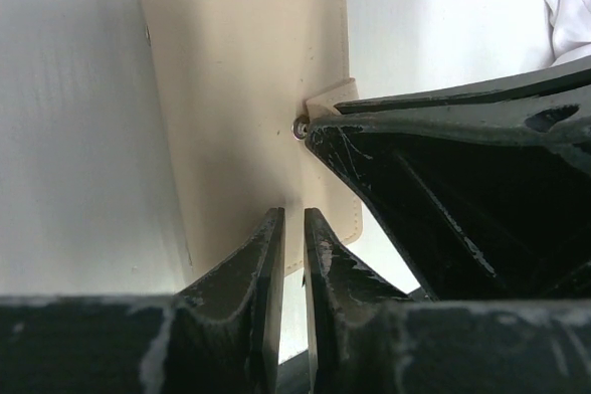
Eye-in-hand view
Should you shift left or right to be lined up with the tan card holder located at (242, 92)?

left

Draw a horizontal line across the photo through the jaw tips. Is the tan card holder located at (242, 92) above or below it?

above

